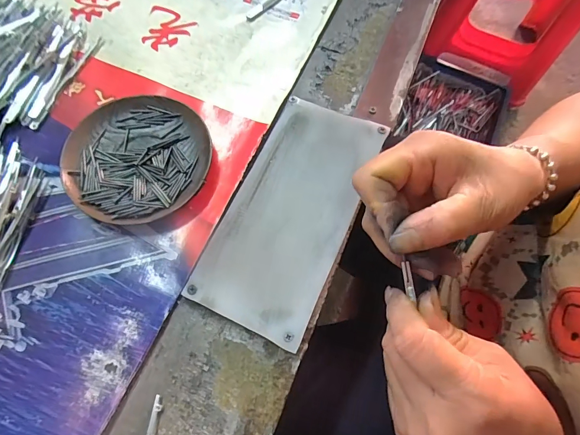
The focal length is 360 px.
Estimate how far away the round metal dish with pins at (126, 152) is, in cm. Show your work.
Edges: (59, 160), (211, 160)
Real size: about 12.6 cm
Size in pixels = 211 - 59 = 152 px
Depth = focal length * real size / size in pixels = 360 * 12.6 / 152 = 29.8 cm
